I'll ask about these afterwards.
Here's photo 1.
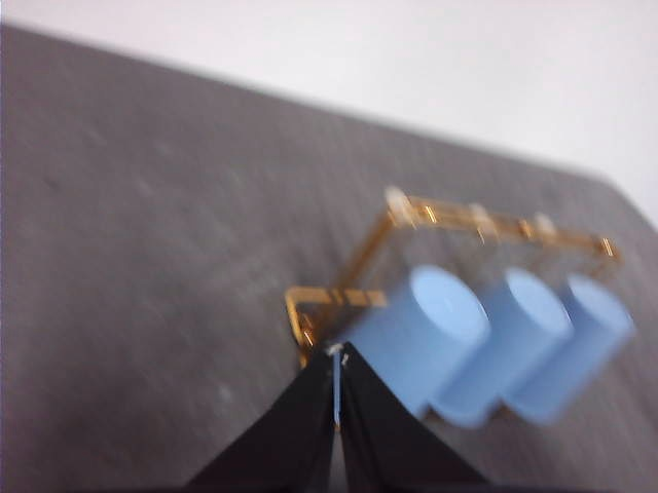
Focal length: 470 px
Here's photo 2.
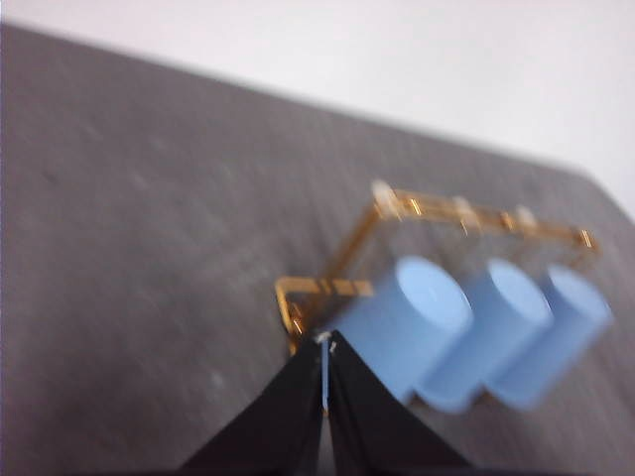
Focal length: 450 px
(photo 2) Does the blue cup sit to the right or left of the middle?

Right

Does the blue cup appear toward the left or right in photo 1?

Right

